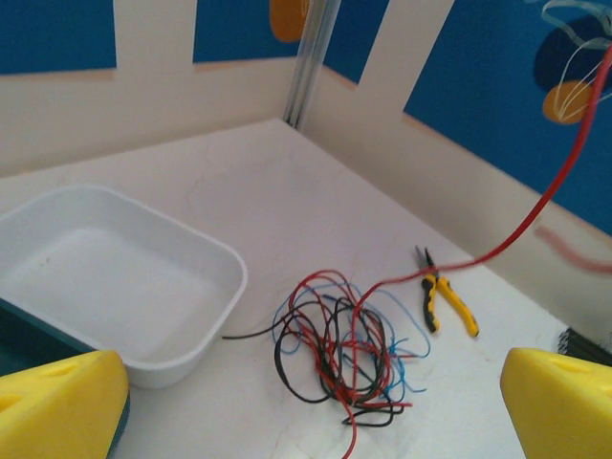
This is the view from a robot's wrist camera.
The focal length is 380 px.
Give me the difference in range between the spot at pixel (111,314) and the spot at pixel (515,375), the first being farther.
30.0cm.
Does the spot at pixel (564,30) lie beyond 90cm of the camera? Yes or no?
No.
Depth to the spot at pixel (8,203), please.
45.9cm.
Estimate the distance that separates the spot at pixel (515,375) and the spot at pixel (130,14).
58.9cm.
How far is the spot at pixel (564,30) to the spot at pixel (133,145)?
66.7cm.
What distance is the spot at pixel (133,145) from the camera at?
61.9cm.
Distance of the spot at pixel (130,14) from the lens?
49.4cm.
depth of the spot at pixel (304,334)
43.0cm.
